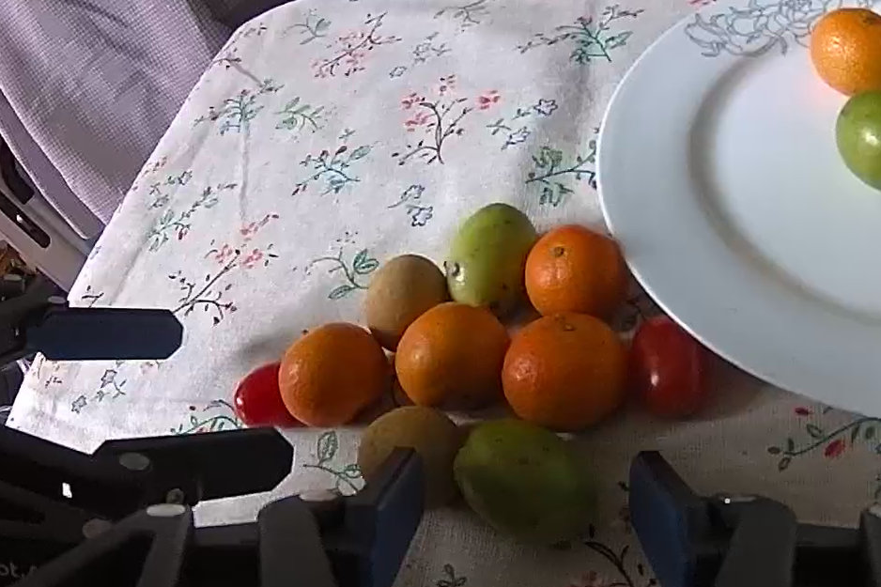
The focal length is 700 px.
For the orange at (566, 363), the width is 31 mm.
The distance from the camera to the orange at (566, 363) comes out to 170 mm.
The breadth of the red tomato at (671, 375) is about 19 mm.
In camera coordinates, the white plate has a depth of 181 mm.
